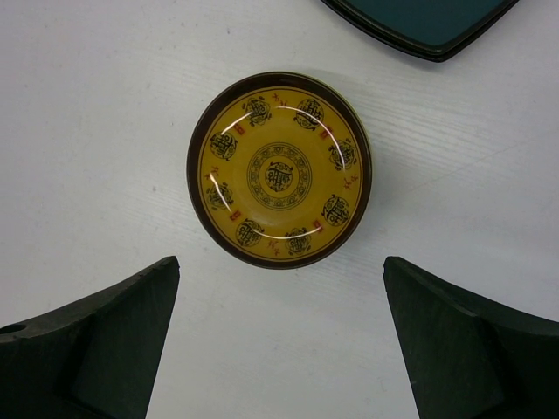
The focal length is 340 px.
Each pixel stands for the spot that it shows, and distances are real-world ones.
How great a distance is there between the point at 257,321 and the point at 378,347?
110 mm

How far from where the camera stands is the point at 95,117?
33.1 centimetres

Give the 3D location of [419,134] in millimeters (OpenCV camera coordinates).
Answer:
(103, -58, 259)

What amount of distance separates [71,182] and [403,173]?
12.76 inches

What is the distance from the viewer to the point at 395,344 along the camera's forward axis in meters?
0.290

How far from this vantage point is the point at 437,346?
9.8 centimetres

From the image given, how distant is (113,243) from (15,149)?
15.2cm

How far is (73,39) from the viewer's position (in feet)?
1.064

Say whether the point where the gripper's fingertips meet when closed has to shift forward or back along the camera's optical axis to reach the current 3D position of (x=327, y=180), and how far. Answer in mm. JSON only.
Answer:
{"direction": "forward", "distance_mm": 110}

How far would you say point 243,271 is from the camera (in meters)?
0.316

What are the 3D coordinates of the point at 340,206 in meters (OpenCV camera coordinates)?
(0.042, -0.004, 0.256)

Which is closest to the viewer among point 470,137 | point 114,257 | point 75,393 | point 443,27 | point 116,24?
point 75,393

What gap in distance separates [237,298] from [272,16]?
0.245 metres

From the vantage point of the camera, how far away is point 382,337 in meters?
0.292

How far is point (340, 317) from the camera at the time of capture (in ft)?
0.979

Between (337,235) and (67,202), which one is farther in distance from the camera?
(67,202)

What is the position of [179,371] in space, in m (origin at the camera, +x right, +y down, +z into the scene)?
(-0.108, 0.165, 0.353)

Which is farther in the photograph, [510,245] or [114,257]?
[114,257]

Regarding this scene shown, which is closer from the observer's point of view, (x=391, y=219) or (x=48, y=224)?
(x=391, y=219)

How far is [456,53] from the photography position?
0.731 ft

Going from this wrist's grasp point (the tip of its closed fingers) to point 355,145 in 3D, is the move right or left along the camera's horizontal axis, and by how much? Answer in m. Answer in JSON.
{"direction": "right", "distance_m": 0.053}

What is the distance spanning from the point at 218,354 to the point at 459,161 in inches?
10.91

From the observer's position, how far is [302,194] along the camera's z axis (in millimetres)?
265

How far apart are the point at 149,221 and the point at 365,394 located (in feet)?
0.841

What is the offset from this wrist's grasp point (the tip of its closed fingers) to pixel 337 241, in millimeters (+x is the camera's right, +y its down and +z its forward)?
(42, -1, 109)

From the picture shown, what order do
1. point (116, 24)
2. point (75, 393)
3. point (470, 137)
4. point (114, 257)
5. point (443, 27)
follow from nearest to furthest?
point (75, 393)
point (443, 27)
point (470, 137)
point (116, 24)
point (114, 257)

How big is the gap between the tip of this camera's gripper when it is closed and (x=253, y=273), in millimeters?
170
